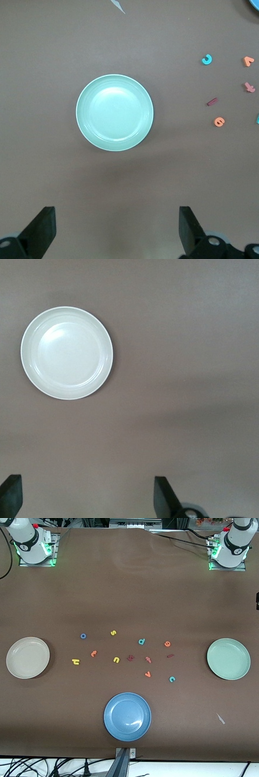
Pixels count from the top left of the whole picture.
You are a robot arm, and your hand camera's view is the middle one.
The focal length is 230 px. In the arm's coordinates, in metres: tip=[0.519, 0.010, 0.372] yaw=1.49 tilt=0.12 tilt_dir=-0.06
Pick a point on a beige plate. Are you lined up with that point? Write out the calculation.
Beige plate: pixel (67, 353)
Going straight down, the gripper lands at: (97, 389)
Gap right in the image ≈ -0.067 m
Gap up in the image ≈ 0.078 m
Image right, in the arm's axes = (cos(yaw), sin(yaw)) = (cos(1.49), sin(1.49)) = (0.081, 0.997)
Image up, in the arm's axes = (-sin(yaw), cos(yaw)) = (-0.997, 0.081)
Move = gap right · image right + gap up · image up = -0.067 · (0.081, 0.997) + 0.078 · (-0.997, 0.081) = (-0.083, -0.060) m
Goal = tip + move = (0.519, 0.010) + (-0.083, -0.060) = (0.436, -0.050) m
Length of the move = √((-0.083)² + (-0.060)²) = 0.102 m
Lined up (within 0.02 m)? 0.102 ≥ 0.02, so no
